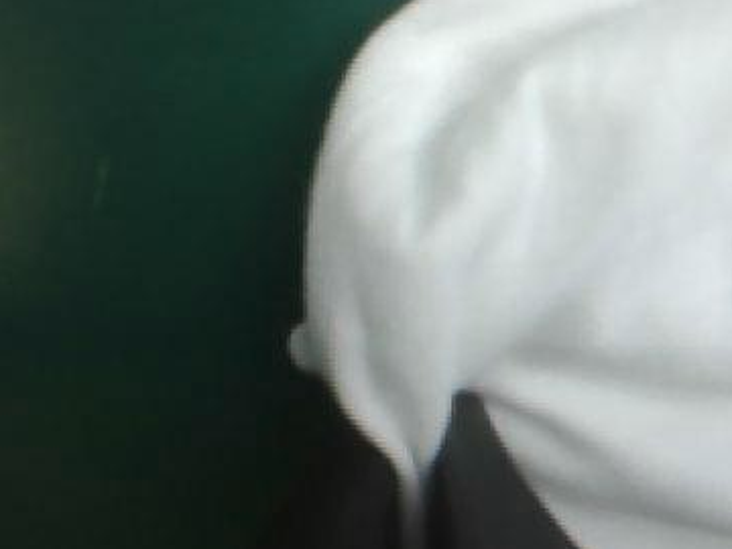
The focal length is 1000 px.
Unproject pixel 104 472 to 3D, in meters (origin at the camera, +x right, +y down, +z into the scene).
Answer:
(-0.030, 0.023, 0.121)

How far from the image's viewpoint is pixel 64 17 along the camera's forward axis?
10.3cm

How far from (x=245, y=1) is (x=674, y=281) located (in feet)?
0.187

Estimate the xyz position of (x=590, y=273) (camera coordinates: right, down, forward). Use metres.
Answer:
(0.025, 0.000, 0.112)

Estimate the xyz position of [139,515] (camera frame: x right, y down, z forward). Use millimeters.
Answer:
(-27, 28, 123)

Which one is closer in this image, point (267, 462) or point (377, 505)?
point (377, 505)

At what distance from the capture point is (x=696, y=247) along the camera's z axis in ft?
0.373

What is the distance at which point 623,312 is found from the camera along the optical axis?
11.3cm

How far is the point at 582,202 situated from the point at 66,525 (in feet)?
0.233

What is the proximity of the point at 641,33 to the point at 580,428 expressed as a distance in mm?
45

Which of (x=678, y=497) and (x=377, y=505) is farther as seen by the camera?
(x=678, y=497)

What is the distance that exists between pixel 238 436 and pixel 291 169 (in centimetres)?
3.3

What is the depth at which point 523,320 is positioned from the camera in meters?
0.112

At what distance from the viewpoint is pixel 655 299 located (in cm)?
11.3

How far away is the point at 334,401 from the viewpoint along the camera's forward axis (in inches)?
4.74

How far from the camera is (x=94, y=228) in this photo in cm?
11.1

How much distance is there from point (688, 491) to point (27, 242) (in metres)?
0.081

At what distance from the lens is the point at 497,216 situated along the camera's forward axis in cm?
10.6

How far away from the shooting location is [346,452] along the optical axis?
0.334 feet
